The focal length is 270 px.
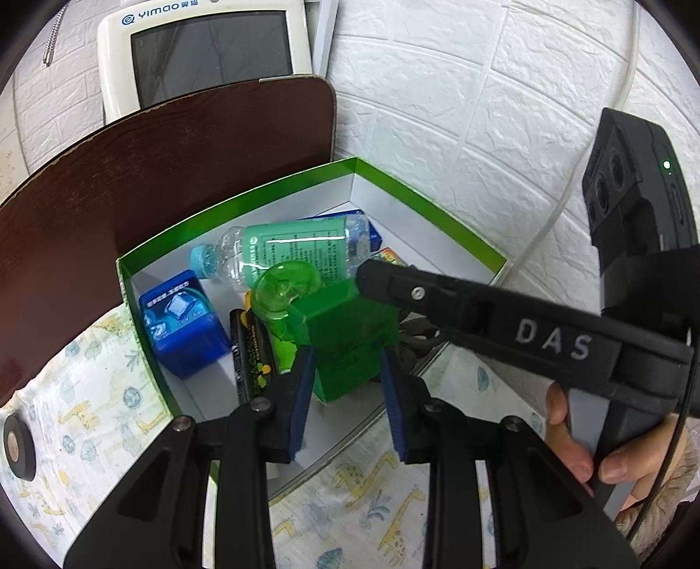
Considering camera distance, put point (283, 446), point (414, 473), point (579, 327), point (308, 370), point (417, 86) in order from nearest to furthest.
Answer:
point (579, 327)
point (283, 446)
point (308, 370)
point (414, 473)
point (417, 86)

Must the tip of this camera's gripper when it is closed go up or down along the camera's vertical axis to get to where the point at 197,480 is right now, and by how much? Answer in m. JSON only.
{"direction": "down", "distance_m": 0.023}

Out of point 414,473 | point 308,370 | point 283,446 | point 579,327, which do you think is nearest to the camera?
point 579,327

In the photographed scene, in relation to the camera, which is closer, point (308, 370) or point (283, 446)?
point (283, 446)

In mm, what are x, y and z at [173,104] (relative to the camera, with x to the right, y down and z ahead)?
(-126, -130, 126)

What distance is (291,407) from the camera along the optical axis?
0.260 ft

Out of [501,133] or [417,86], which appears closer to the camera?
[501,133]

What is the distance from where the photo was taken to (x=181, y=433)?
6.1 centimetres

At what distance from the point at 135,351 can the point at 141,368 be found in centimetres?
1.9

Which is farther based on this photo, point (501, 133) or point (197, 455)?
point (501, 133)

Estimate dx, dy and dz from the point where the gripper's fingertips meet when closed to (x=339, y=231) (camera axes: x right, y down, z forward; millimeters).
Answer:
(-8, -72, 51)

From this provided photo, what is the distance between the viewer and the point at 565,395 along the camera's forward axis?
0.076 m

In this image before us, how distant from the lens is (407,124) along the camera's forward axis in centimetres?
22.5

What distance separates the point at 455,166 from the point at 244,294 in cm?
22.8

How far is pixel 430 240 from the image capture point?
27.6cm

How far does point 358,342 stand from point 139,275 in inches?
7.62

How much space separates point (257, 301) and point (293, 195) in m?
0.151

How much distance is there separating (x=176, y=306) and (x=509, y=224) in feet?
0.912

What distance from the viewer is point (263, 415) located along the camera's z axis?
0.239 feet

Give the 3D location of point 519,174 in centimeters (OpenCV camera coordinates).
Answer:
(14.2, -9.4, 17.8)

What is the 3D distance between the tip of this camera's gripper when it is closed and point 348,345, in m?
0.010

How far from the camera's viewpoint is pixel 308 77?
18.9cm

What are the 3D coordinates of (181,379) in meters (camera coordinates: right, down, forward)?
(-0.131, 0.072, 0.168)

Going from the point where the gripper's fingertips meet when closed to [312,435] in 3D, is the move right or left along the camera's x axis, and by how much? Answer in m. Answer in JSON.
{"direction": "left", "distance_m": 0.028}

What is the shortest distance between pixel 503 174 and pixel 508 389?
0.195 m

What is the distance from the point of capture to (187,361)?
0.160 meters

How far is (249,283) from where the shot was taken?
0.604ft
